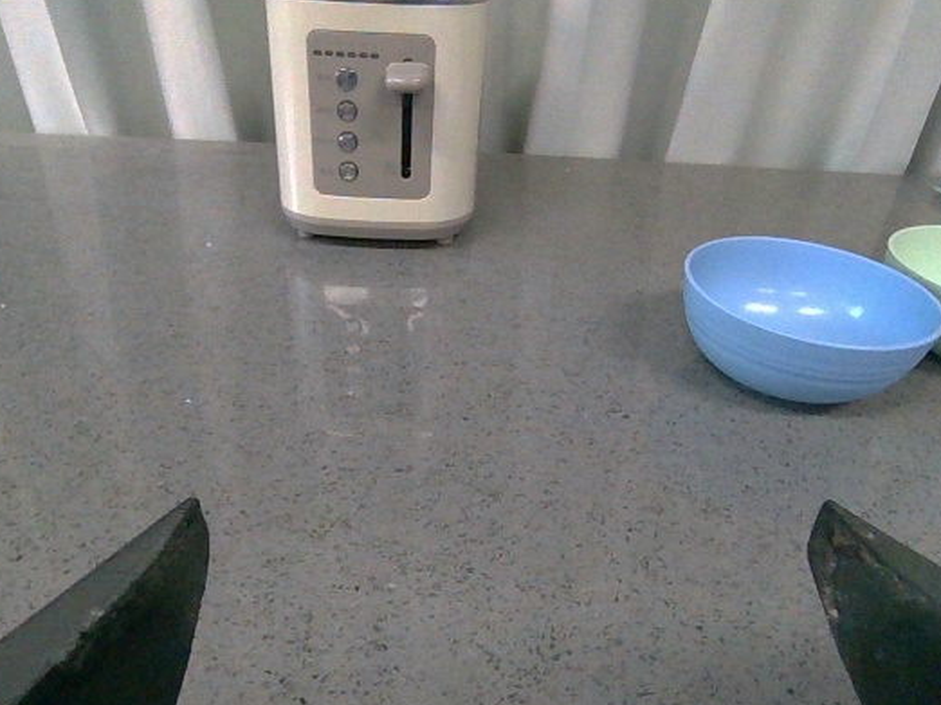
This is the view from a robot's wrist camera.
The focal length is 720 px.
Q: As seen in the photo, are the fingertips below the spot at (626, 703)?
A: no
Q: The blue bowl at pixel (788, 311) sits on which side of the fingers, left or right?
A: right
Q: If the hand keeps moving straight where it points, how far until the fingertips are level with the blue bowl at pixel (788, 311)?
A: 32.0 centimeters
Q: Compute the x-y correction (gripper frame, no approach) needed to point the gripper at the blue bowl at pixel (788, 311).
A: right by 20.8 centimeters and down by 11.5 centimeters
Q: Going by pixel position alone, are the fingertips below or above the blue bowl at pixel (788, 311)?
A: below
